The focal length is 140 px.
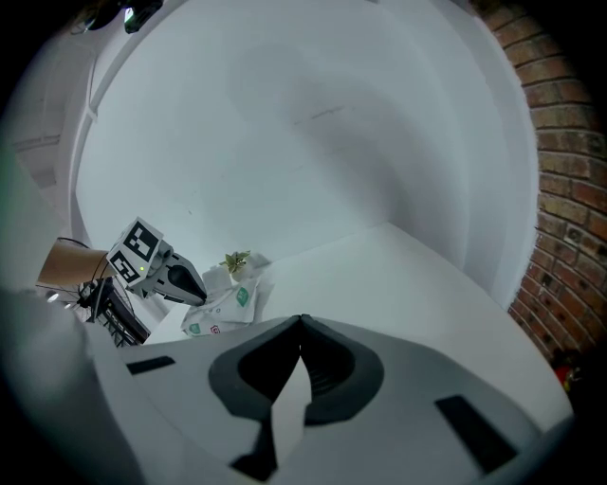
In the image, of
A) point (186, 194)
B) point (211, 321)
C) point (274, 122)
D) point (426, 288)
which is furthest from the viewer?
point (186, 194)

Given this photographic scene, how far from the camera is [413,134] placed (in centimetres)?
24.7

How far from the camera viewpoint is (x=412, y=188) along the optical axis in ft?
0.98

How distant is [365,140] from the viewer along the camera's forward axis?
0.888ft

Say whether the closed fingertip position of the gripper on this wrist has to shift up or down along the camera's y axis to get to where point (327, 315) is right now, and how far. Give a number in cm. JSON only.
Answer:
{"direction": "down", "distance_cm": 4.2}

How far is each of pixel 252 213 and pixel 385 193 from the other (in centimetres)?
34.3

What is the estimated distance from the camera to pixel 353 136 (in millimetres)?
270

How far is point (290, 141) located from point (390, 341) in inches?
15.75

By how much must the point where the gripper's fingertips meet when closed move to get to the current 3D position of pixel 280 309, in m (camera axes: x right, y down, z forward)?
(-0.030, 0.054, 0.117)

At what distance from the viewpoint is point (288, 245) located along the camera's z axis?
38.9 centimetres

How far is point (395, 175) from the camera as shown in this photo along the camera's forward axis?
0.29 metres

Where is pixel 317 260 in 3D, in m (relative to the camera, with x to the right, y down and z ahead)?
(0.033, 0.037, 0.317)

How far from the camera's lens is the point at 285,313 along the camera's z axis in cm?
21.2

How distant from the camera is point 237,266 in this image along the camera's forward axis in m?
0.34

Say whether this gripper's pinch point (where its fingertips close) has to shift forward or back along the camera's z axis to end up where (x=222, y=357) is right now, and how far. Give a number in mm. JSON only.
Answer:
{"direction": "back", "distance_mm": 54}

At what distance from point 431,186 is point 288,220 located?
398mm

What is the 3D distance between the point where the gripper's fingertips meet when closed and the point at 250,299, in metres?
0.16

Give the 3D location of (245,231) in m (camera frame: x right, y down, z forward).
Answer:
(-0.160, -0.037, 0.382)

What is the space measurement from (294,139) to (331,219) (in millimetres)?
210

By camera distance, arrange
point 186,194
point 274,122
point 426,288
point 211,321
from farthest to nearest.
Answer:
point 186,194, point 274,122, point 211,321, point 426,288

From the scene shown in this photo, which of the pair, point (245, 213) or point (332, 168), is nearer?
point (332, 168)

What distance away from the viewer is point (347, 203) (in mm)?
333

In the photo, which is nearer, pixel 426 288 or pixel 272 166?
pixel 426 288

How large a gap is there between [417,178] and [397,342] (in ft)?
1.24

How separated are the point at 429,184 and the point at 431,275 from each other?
292 mm

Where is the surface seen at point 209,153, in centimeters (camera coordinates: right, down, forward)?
(-24.8, -24.2, 30.2)

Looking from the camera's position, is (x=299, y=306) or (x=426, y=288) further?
(x=299, y=306)
